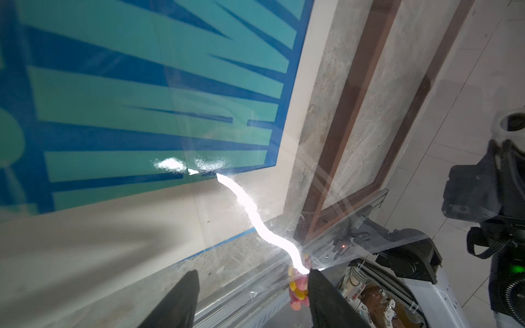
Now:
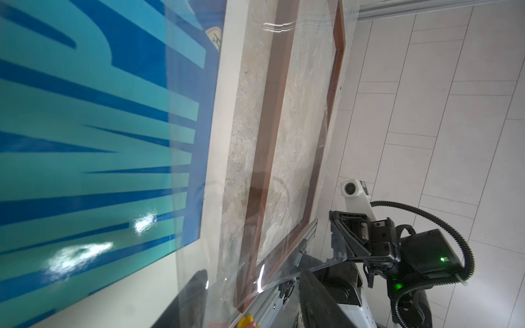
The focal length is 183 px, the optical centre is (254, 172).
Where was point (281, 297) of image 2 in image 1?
[334, 252]
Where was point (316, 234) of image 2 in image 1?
[382, 206]
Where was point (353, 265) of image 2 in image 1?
[428, 240]
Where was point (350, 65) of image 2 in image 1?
out of view
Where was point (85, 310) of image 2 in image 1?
[199, 181]
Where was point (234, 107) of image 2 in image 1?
[336, 11]
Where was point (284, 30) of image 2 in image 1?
out of view
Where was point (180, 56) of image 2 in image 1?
out of view
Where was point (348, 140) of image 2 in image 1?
[458, 96]
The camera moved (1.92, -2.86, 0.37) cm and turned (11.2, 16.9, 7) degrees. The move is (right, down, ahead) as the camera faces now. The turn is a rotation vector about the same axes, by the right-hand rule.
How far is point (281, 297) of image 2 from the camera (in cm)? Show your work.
In image 1: (334, 252)
Lens distortion: small, but non-square pixels can throw off triangulation
Depth by eye ≈ 40.2 cm
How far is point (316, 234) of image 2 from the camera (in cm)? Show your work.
In image 1: (382, 206)
Lens distortion: small
With the camera's turn undone = (382, 206) rotated by (-11.2, -16.9, -7) degrees = (322, 225)
Shift in y = 225 - 234 = -9 px, too small to triangulate
Depth by eye ≈ 75.3 cm
